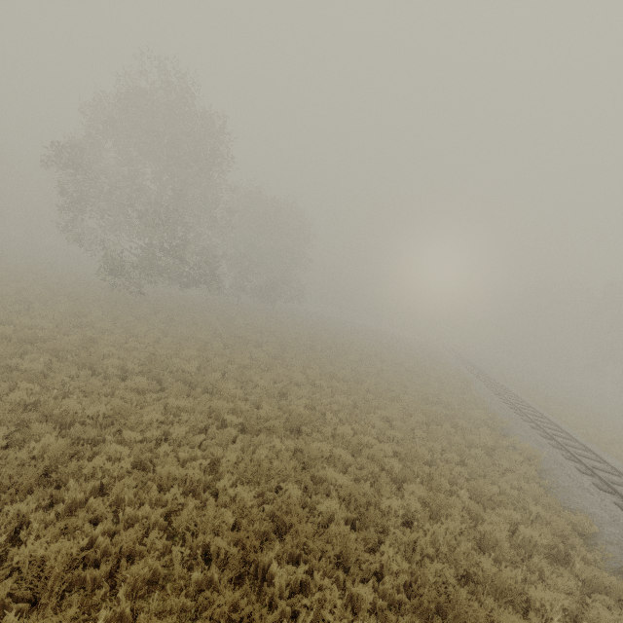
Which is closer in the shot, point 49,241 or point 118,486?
point 118,486

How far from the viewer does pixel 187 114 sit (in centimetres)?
2320

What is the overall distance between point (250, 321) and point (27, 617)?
25835 millimetres

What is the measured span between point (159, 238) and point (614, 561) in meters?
27.3

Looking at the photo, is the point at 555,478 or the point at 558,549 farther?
the point at 555,478

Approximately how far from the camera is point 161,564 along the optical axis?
5.00 meters

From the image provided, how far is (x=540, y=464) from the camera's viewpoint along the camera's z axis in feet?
40.4

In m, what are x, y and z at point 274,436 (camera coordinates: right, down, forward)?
(-1.13, 3.86, 9.60)

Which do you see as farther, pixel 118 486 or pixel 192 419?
pixel 192 419

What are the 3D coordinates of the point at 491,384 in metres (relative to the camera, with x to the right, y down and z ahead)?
(15.38, 6.29, 26.67)

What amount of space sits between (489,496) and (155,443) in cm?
1002

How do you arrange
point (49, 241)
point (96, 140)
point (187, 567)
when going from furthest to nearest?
point (49, 241) > point (96, 140) > point (187, 567)

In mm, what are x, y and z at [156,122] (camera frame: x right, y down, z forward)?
(-12110, -14768, 24297)

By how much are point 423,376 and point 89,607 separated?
23464 mm

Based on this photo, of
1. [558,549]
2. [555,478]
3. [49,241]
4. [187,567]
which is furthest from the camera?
[49,241]

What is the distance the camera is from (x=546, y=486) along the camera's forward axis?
11.1 m

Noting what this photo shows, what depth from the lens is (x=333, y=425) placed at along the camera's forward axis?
11492 millimetres

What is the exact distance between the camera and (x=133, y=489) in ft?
20.1

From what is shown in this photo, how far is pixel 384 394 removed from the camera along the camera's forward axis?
17.0 meters

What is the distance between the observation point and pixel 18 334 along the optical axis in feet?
39.4

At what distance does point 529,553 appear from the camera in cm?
772

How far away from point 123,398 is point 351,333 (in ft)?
111
